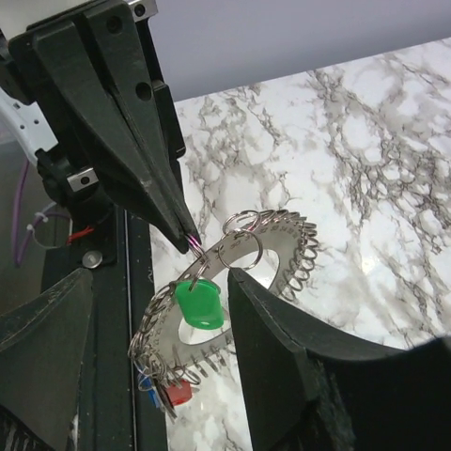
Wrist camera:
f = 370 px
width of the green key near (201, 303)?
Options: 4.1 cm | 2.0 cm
2.0 cm
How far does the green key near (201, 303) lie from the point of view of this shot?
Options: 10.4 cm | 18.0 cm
18.0 cm
